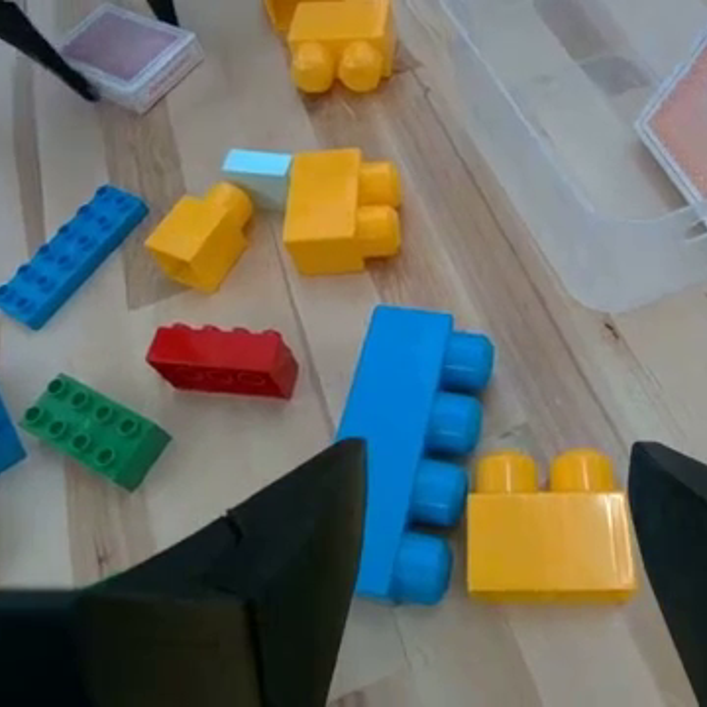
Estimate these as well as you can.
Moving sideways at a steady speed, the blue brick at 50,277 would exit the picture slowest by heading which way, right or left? right
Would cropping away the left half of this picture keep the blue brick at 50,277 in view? no
